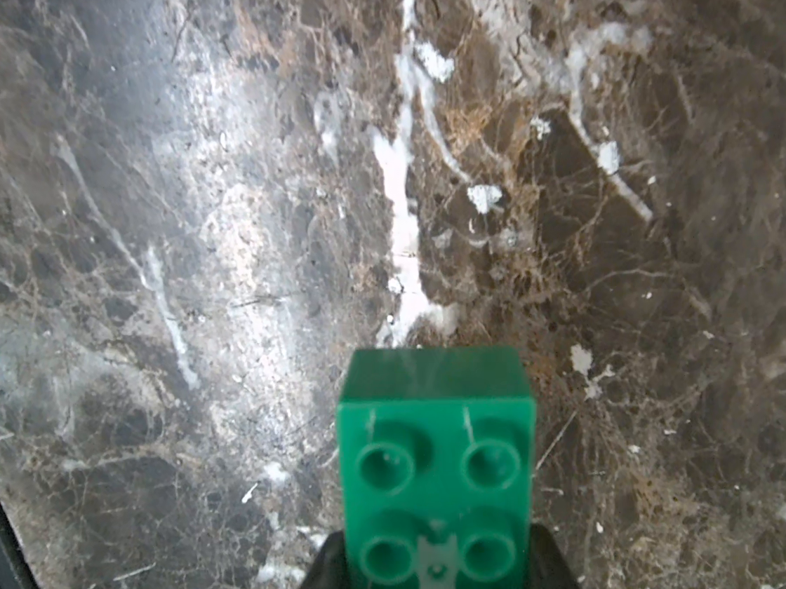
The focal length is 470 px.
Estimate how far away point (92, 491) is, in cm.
17.4
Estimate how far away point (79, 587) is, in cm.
18.6
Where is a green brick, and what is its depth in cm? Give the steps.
Pixel: (436, 413)
Opposite edges: (345, 528), (528, 528)
Size in the image = 528 - 345 = 183 px
Physical size: about 3.1 cm
Distance = focal length * physical size / size in the image = 470 * 3.1 / 183 = 8.0 cm
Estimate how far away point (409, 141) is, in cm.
14.3
